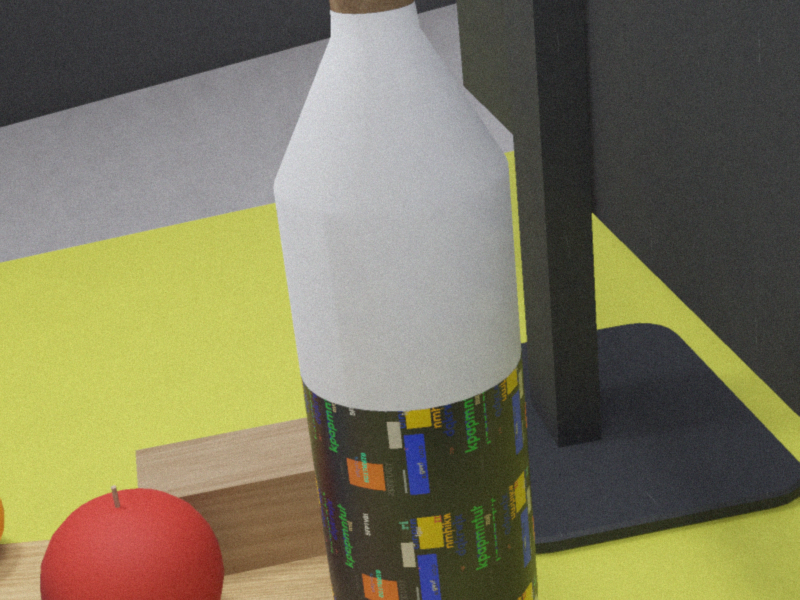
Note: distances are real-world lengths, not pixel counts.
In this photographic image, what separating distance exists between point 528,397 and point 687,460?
116mm

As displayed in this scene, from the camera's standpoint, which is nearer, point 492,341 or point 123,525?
point 492,341

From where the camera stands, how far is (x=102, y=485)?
76.8 centimetres

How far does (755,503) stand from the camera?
67.4 cm

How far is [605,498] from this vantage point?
68.6 cm

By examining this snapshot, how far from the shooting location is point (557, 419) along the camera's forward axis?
729mm

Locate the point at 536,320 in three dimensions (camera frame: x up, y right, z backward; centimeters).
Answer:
(-1.1, 7.6, -73.7)

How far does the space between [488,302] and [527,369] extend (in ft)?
1.145

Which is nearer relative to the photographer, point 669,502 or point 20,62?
point 669,502

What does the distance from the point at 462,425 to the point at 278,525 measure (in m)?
0.203

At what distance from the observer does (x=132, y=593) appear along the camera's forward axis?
0.569 metres

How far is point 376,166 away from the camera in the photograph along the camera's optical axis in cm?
45.6

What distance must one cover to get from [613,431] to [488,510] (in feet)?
0.819

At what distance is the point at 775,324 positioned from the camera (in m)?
0.488

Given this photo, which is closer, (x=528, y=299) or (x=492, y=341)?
(x=492, y=341)

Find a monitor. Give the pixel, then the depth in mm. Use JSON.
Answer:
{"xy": [691, 206], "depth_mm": 550}

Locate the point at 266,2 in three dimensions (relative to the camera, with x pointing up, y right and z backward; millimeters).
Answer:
(979, -439, -4358)

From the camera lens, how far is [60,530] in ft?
1.952
